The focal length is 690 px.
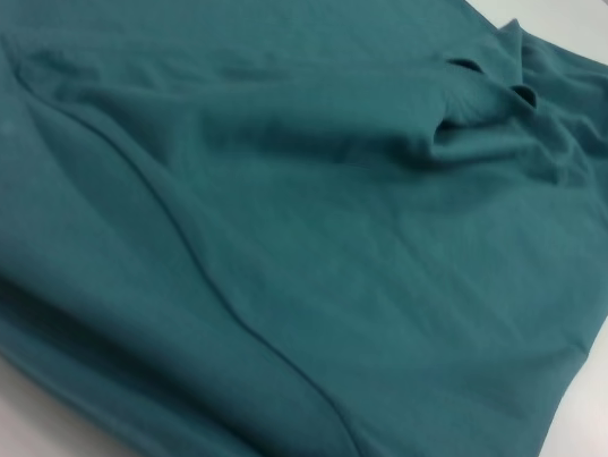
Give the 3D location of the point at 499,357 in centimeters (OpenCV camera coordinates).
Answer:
(8.6, 5.7, 30.9)

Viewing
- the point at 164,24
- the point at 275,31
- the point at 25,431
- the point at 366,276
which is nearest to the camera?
the point at 25,431

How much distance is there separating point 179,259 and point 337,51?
0.222 metres

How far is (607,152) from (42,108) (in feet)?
1.328

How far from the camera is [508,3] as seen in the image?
0.663 m

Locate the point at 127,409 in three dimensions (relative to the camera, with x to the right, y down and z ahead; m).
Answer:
(-0.053, 0.055, 0.208)

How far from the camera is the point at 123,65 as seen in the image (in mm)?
305

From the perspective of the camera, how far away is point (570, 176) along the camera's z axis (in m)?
0.465

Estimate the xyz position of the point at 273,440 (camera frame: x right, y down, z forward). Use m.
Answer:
(-0.010, 0.068, 0.224)

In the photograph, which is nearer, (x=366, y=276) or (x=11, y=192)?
(x=11, y=192)

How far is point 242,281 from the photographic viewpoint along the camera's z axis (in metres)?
0.257

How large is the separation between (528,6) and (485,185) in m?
0.364

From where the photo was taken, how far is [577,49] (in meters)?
0.681

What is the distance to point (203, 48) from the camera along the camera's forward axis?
0.348m

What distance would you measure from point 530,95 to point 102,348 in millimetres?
386

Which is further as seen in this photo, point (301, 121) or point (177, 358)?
point (301, 121)

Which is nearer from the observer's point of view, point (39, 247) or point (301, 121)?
point (39, 247)

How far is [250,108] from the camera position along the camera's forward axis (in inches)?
12.64

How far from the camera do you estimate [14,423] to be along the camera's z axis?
196mm

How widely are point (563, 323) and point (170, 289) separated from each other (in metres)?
0.214

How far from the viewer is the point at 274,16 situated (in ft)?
1.358

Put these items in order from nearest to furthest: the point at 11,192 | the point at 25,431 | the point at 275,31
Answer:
the point at 25,431, the point at 11,192, the point at 275,31

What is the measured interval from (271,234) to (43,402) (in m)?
0.117
